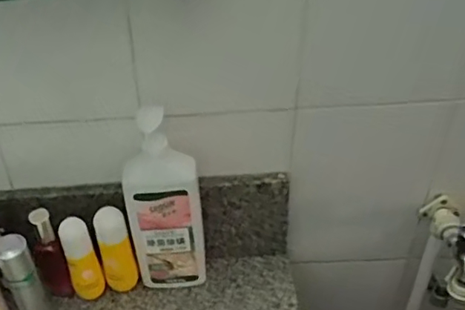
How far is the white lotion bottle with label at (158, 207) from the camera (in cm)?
75.7
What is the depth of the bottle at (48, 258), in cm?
80.2
